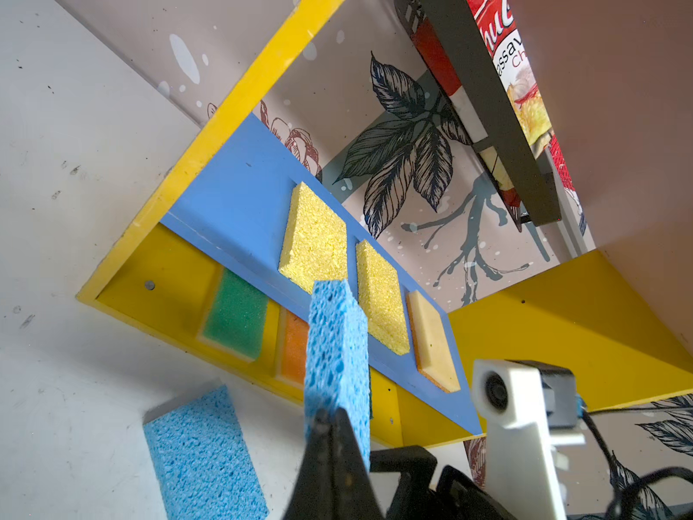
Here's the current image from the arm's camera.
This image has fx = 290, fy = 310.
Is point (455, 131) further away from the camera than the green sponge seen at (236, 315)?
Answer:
yes
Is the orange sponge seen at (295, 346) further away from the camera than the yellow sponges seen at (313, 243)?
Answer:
yes
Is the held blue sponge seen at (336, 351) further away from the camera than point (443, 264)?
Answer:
no
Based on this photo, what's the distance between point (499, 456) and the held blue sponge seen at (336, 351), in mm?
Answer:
Around 146 mm, point to point.
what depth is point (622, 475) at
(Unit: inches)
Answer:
23.5 in from the camera.
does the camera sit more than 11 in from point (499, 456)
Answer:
no
